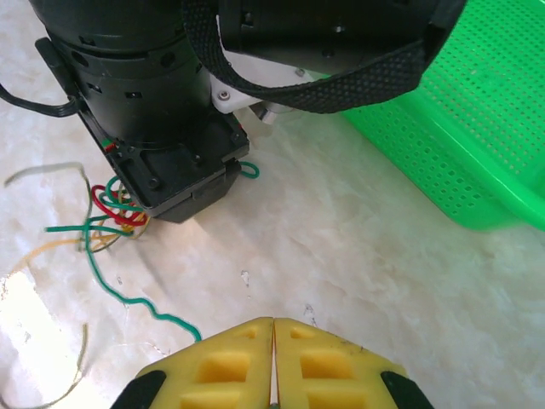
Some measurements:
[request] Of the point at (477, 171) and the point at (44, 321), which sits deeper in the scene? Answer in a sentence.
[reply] It would be the point at (44, 321).
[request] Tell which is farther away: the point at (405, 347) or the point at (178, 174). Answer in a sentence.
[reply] My answer is the point at (405, 347).
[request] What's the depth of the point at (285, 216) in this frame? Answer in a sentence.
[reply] Its depth is about 0.258 m.
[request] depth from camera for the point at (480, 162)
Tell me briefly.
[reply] Somewhere near 0.179 m.
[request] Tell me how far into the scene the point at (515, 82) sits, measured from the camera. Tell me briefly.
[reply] About 0.336 m.
